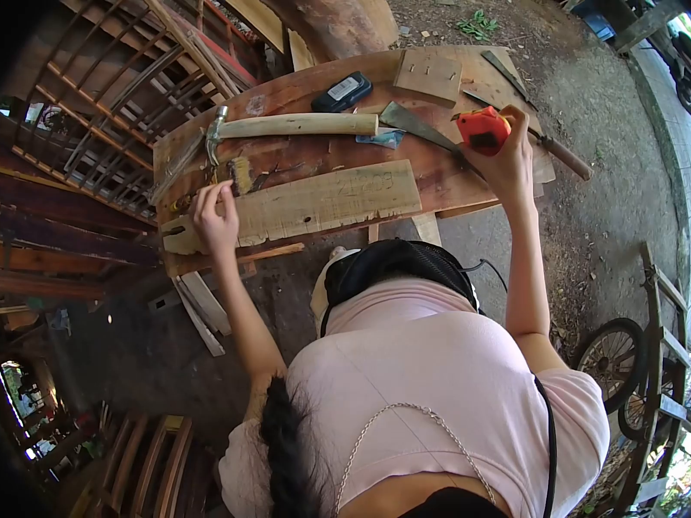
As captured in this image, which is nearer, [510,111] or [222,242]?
[510,111]

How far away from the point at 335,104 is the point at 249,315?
0.36 m

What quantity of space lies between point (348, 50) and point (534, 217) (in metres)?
1.16

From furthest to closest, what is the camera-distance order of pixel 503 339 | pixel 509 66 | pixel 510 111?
1. pixel 509 66
2. pixel 510 111
3. pixel 503 339

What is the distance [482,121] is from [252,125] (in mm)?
357

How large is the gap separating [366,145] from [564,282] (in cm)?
147.2

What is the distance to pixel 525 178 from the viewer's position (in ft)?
0.81

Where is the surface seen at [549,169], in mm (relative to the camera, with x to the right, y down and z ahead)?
(373, -169, 360)

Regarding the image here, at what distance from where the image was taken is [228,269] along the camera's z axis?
37.7 centimetres

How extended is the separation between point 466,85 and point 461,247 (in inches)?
38.69

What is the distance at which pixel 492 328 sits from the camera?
8.01 inches

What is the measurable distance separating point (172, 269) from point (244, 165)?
278 millimetres

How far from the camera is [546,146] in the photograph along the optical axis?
35.0 centimetres

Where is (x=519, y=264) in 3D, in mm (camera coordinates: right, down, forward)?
(223, 6, 289)

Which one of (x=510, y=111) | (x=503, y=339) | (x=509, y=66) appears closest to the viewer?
(x=503, y=339)

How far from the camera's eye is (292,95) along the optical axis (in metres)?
0.41

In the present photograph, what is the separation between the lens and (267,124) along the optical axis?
0.39 meters

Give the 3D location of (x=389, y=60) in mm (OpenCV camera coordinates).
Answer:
(72, -369, 382)

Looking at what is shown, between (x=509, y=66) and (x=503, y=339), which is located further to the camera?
(x=509, y=66)

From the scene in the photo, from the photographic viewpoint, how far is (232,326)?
0.39 meters

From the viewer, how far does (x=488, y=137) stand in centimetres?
26.6

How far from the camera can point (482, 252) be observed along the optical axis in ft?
4.10
